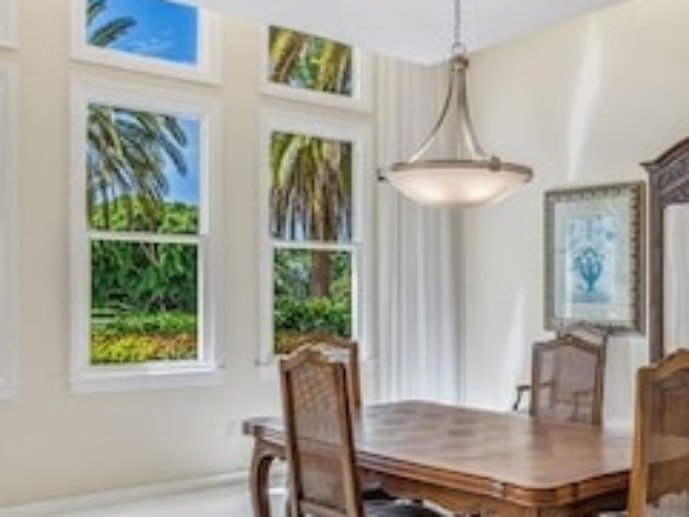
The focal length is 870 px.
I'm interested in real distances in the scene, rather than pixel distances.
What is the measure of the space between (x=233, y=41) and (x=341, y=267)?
1695 mm

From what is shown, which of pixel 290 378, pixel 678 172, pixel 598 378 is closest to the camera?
pixel 290 378

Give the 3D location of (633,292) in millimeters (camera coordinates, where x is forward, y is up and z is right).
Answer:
(5434, -222, 1880)

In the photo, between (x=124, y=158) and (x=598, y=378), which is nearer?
(x=598, y=378)

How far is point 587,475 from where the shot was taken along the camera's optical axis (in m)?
2.47

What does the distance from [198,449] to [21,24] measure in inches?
106

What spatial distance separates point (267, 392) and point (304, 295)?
2.41 ft

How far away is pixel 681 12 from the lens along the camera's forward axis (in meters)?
5.25

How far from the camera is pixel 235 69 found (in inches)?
232

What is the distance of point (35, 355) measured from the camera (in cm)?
520

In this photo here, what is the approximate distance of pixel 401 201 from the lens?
6505mm

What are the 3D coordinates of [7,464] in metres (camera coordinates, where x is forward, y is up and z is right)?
(5.09, -1.14, -1.80)

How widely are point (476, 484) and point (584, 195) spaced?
3642 mm

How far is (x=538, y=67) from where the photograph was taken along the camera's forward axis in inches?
246

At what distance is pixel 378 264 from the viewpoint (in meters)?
6.43

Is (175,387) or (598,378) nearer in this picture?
(598,378)

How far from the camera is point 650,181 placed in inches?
198

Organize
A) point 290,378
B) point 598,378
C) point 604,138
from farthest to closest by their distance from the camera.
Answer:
point 604,138 → point 598,378 → point 290,378

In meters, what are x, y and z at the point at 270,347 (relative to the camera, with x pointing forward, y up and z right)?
(5.99, -0.60, -0.46)

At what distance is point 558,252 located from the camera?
5955 mm

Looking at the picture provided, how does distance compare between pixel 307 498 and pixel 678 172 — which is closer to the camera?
pixel 307 498

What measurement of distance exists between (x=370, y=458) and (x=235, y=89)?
3504 mm

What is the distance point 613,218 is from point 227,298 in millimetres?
2575
